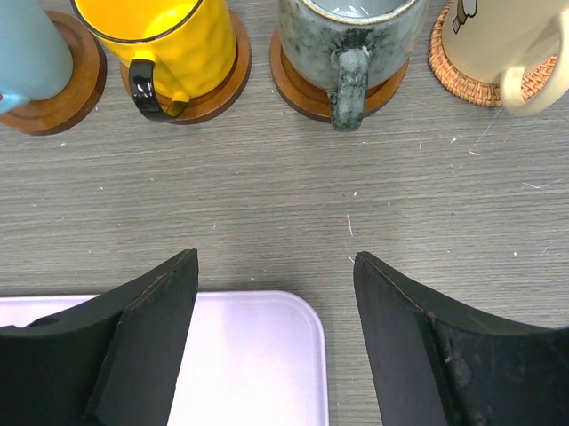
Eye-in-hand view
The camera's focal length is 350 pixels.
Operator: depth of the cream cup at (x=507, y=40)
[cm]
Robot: 21.5 cm
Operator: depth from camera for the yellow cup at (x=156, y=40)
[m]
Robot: 0.197 m
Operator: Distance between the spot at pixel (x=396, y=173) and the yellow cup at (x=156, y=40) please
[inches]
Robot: 7.4 in
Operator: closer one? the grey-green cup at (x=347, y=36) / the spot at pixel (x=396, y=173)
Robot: the grey-green cup at (x=347, y=36)
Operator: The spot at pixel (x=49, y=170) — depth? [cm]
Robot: 29.5 cm
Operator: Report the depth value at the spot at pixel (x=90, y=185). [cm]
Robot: 29.0 cm
